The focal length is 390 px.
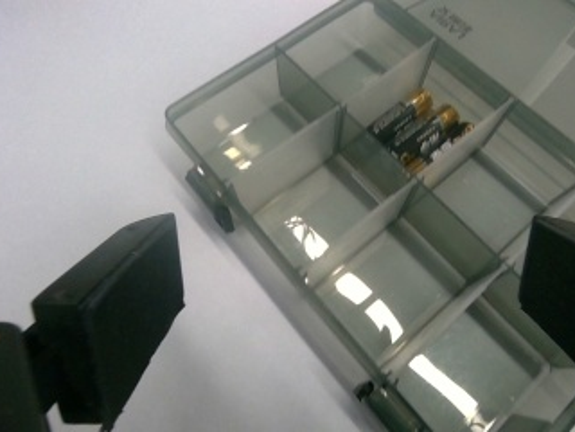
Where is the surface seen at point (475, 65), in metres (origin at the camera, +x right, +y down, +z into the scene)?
(0.089, -0.071, 0.179)

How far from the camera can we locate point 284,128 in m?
0.219

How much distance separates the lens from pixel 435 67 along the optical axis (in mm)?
215

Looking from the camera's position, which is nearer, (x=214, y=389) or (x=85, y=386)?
(x=85, y=386)

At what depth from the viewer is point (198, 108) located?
190mm

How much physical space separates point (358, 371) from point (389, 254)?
56mm

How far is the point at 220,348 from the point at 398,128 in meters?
0.140

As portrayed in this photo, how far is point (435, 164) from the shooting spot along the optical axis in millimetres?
163

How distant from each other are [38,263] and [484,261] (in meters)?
0.209

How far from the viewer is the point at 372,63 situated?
0.233 m

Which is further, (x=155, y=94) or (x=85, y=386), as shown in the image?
(x=155, y=94)

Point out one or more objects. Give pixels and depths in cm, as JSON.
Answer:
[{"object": "smoky grey translucent box", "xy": [435, 224], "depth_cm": 16.8}]

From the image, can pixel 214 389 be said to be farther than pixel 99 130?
No

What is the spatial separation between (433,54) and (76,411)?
0.678 feet

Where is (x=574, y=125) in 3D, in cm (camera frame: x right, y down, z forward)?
(16.1, -5.1, 20.7)

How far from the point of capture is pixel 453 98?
0.718 feet

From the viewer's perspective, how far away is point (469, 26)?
0.765 feet

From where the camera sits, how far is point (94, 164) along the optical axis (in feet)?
0.725
